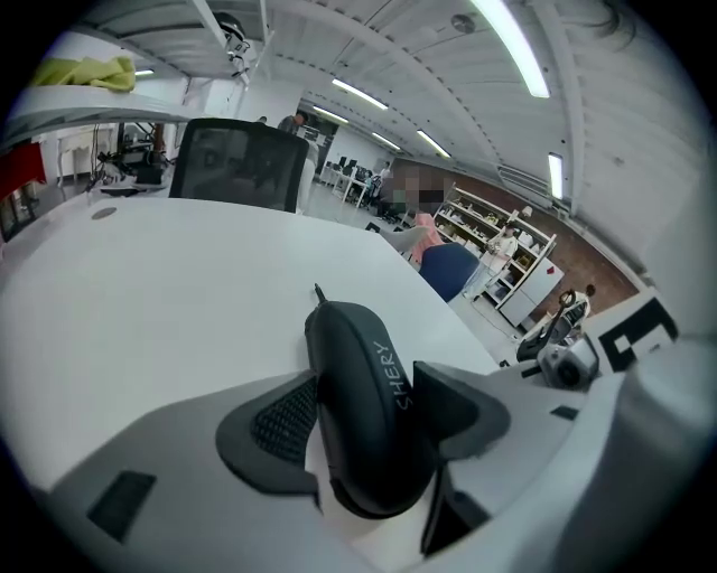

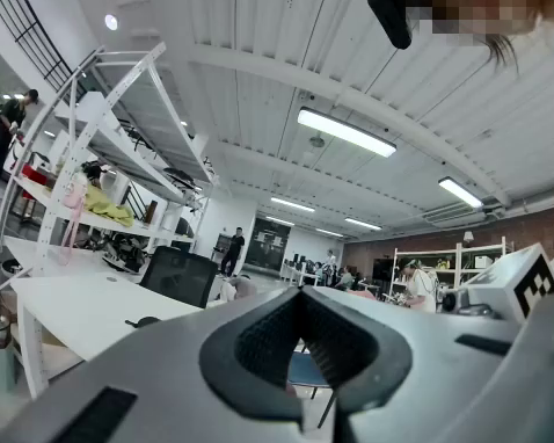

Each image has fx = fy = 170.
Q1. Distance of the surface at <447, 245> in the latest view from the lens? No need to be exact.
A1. 3.1 meters.

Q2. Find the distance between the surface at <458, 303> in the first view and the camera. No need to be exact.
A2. 2.6 meters.

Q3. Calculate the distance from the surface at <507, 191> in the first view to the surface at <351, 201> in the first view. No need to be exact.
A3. 4.4 meters.

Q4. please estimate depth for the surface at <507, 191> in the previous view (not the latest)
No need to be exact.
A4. 3.1 meters.

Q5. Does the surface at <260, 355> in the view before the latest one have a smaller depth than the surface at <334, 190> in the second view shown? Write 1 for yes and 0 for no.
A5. 1

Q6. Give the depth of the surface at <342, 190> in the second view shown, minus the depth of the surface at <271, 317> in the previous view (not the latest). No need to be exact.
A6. 3.3 meters.

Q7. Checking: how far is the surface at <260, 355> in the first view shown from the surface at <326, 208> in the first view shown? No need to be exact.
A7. 4.0 meters.

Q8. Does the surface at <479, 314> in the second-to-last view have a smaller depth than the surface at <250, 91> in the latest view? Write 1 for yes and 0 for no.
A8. 0

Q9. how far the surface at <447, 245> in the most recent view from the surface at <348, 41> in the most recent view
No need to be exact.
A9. 4.6 meters.

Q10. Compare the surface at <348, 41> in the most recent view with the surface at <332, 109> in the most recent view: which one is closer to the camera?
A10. The surface at <348, 41> in the most recent view.

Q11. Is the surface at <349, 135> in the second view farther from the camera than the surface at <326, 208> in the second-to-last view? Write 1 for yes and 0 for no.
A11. 0

